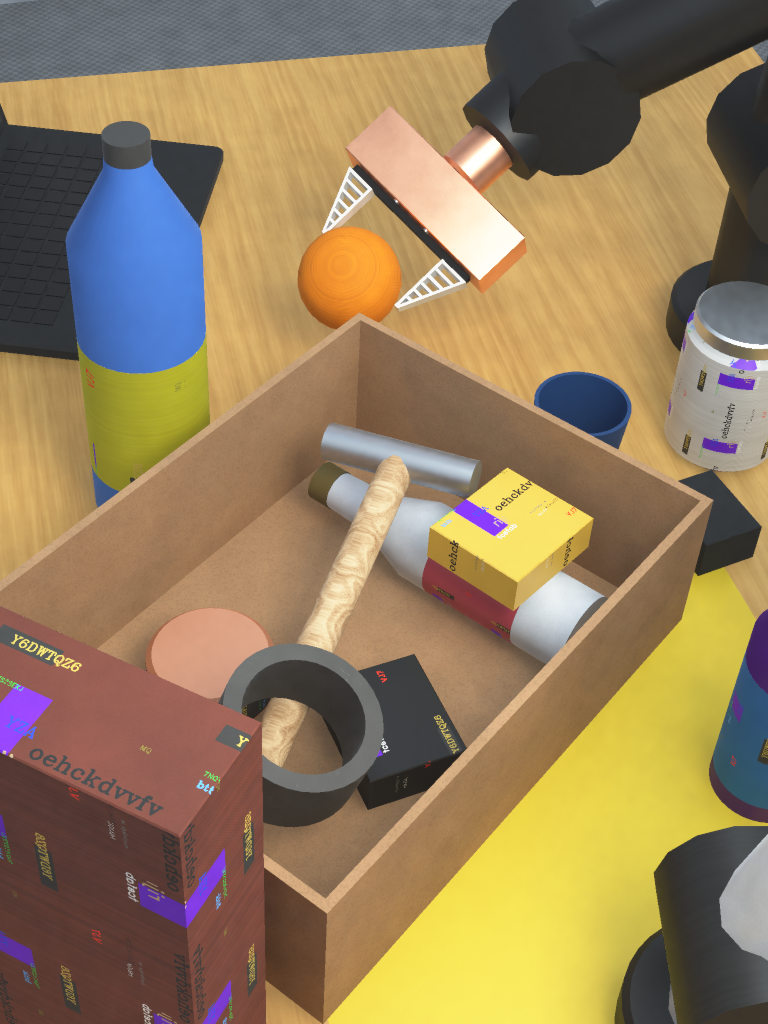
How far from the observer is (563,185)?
1527 mm

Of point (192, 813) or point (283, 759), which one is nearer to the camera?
point (192, 813)

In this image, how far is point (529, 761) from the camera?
39.48 inches

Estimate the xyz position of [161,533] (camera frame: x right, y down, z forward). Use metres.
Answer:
(-0.152, 0.015, 1.095)

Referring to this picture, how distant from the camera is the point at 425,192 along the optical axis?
1.257 metres

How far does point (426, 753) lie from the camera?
39.82 inches

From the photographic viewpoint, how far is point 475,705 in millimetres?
1079

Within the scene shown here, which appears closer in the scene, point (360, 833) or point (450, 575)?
point (360, 833)

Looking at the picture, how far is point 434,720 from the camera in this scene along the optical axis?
3.379ft

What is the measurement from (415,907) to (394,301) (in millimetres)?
504

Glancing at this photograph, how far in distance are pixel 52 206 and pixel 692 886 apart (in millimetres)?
888

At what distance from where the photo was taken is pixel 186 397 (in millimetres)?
1105

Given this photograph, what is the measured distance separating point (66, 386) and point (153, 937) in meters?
0.656

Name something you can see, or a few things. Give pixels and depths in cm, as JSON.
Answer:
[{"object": "bottle", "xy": [137, 314], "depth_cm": 103.6}, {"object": "hammer", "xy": [362, 545], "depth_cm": 106.9}]

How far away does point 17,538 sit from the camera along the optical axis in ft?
3.848

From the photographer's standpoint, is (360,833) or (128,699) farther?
(360,833)

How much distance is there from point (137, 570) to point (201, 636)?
0.069m

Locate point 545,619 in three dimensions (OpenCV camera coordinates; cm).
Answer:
(10.7, 7.1, 106.9)
